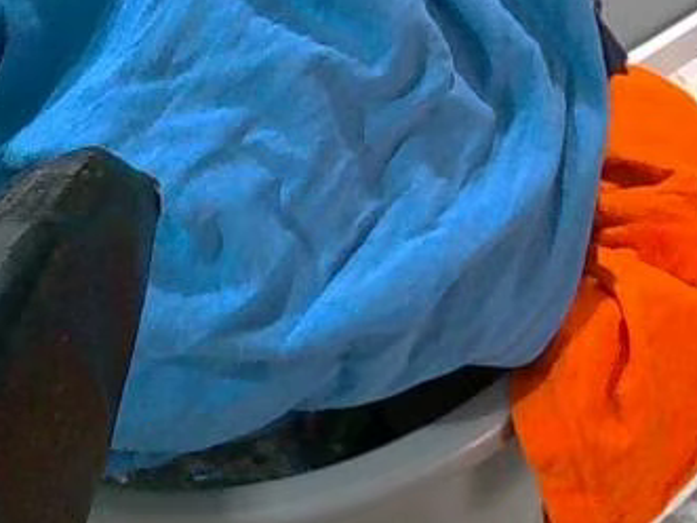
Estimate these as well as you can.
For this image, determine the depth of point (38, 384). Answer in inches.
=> Roughly 2.9 in.
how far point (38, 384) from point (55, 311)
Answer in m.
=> Roughly 0.006 m.
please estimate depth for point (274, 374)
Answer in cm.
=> Roughly 23.0 cm.
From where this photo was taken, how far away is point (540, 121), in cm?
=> Roughly 23.0 cm.
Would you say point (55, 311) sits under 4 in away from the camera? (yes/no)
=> Yes.
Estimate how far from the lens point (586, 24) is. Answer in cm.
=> Roughly 24.0 cm.
